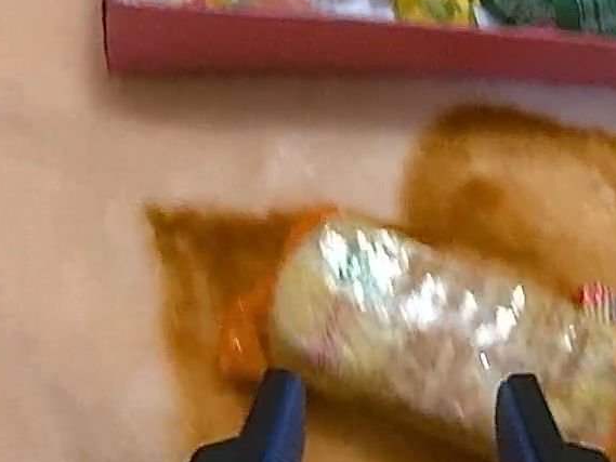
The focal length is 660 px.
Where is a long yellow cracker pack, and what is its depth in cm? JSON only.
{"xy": [422, 320], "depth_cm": 15.1}
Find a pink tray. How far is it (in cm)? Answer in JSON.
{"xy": [422, 49], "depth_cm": 20.0}
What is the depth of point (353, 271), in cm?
15.4
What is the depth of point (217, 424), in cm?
14.8
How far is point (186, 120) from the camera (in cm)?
18.7
